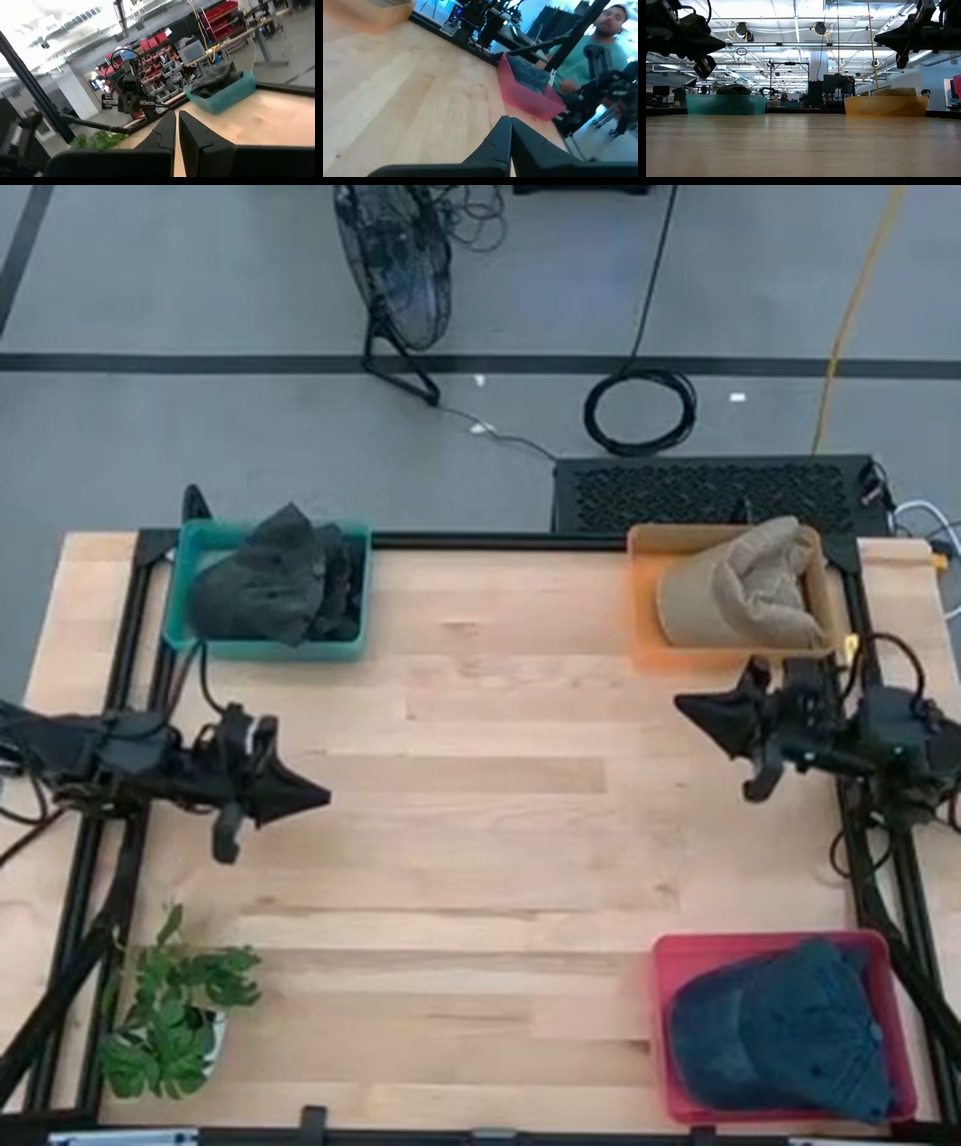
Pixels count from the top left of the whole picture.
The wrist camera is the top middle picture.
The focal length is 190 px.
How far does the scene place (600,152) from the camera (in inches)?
108.67

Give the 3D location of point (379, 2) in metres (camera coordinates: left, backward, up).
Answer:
(0.259, -0.488, 0.221)

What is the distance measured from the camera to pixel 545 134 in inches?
18.38

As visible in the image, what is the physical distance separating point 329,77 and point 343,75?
18 millimetres

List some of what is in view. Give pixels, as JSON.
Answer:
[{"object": "teal shirt", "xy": [618, 57]}]

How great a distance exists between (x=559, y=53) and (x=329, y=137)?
70.3cm

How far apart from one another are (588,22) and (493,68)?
381mm

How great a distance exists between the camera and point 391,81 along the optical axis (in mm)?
341

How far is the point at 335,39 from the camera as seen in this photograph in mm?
357

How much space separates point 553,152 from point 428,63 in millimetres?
438

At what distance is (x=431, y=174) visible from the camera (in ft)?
0.12

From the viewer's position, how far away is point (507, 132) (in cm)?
8.2

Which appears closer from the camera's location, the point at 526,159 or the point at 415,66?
the point at 526,159

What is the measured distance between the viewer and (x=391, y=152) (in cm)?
23.2

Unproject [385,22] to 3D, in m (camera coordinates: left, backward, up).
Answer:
(0.236, -0.474, 0.166)

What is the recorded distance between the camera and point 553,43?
68.5cm

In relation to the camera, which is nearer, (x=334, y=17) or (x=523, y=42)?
(x=334, y=17)

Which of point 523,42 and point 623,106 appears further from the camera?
point 523,42
